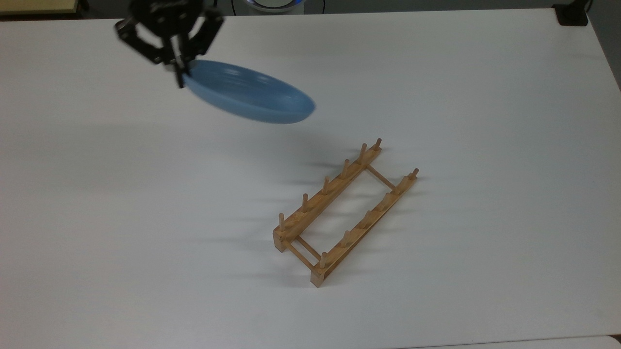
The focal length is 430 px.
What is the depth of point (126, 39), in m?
0.493
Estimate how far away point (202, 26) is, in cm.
54.2
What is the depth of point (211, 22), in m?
0.525
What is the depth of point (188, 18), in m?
0.501
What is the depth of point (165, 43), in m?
0.512
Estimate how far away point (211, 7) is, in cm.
52.2
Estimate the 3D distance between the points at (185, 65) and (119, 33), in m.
0.086
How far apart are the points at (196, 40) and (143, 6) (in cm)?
8.2
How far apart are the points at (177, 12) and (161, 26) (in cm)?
2.6
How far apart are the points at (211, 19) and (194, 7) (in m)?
0.026
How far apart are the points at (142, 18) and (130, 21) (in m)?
0.015
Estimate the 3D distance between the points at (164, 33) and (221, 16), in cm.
7.2
